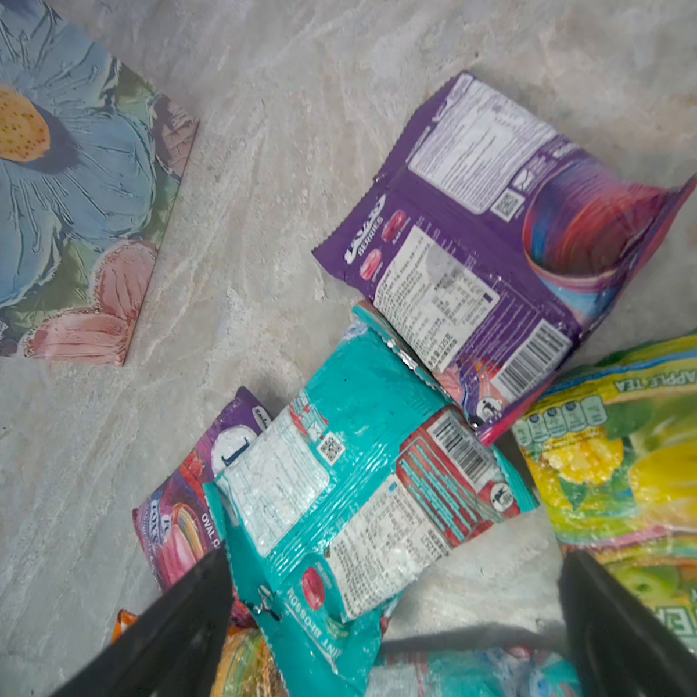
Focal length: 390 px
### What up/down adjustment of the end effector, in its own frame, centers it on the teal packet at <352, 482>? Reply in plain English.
Go 5.7 centimetres down.

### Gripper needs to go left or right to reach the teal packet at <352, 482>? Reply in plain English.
left

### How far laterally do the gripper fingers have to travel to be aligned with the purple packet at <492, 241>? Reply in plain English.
Should be 4.7 centimetres right.

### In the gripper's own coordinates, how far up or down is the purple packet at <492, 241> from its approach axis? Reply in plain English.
4.7 centimetres up in the wrist view.

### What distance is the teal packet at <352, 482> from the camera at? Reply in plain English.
Approximately 19.6 centimetres.

